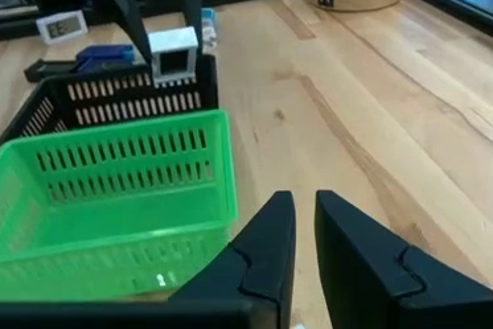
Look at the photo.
You point straight at the green basket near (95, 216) after moving 13.4 centimeters to the left and 10.0 centimeters down.
